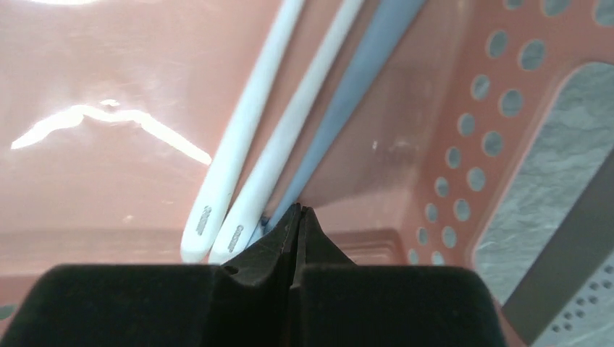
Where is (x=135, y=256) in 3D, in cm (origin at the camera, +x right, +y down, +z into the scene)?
(-9.2, 4.4, 16.1)

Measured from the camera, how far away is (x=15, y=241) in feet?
0.48

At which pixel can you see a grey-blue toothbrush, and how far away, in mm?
(348, 94), 126 mm

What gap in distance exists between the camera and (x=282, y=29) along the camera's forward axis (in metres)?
0.11

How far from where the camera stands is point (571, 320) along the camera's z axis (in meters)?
0.09

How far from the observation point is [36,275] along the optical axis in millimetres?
158

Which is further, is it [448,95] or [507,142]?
[448,95]

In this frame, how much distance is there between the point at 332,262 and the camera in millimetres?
81

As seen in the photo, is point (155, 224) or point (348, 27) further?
point (155, 224)

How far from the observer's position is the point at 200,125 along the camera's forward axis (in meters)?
0.13

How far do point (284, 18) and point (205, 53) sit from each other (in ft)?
0.10

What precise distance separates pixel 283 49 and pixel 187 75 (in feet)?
0.12

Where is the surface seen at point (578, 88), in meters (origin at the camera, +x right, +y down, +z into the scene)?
(0.122, -0.038, 0.143)

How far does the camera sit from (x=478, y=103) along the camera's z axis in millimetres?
114

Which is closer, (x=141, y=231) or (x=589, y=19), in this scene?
(x=589, y=19)

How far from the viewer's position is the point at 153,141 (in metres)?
0.13

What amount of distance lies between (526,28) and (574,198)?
14.1 cm

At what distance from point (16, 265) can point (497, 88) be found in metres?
0.23
